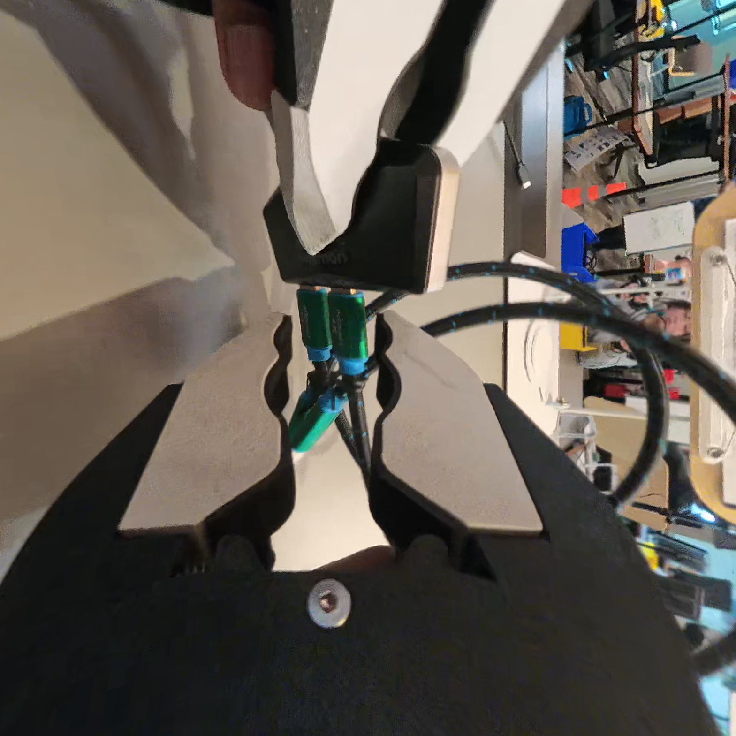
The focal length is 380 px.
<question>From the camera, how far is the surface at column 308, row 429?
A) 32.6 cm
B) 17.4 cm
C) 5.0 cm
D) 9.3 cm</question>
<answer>B) 17.4 cm</answer>
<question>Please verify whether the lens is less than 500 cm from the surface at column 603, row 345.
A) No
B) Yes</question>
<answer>B) Yes</answer>
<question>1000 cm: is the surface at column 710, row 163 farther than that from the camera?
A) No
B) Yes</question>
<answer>A) No</answer>
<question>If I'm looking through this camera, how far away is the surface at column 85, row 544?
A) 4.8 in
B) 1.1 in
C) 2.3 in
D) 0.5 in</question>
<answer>C) 2.3 in</answer>
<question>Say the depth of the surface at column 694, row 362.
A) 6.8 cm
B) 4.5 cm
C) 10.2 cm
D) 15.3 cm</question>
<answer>C) 10.2 cm</answer>
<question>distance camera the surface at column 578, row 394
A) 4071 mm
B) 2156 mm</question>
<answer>B) 2156 mm</answer>
